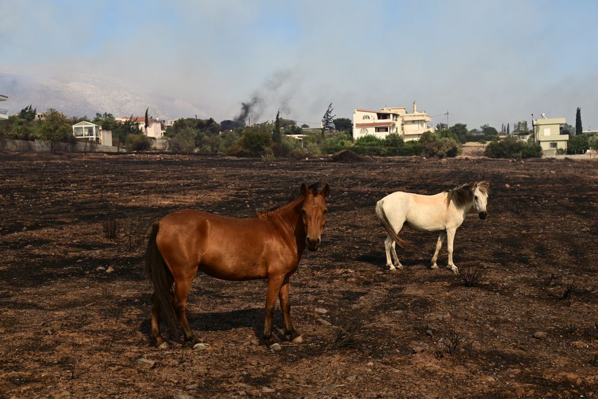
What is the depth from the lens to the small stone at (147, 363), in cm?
673.4
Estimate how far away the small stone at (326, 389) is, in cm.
611.7
